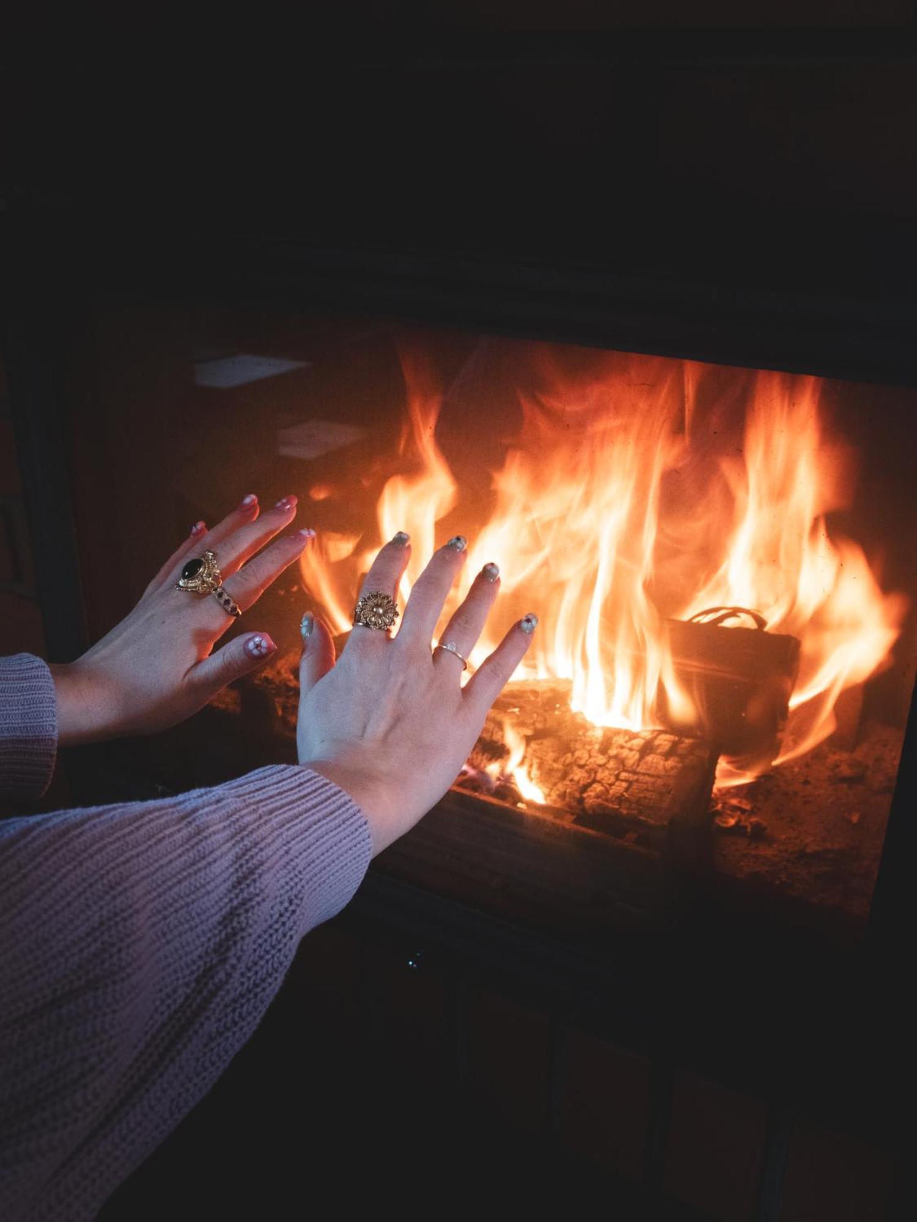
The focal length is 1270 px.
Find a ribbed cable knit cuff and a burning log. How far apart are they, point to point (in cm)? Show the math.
Ribbed cable knit cuff: pixel (310, 832), depth ~ 67.5 cm
Burning log: pixel (590, 767), depth ~ 107.1 cm
Difference in the image plane ~ 19.0 cm
Depth difference = 107.1 - 67.5 = 39.6 cm
Straight-line distance = sqrt(difference in the image plane**2 + depth difference**2) = sqrt(19.0**2 + 39.6**2) = 43.9 cm
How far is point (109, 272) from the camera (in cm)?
104.2
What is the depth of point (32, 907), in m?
0.579
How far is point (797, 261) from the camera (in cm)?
79.1
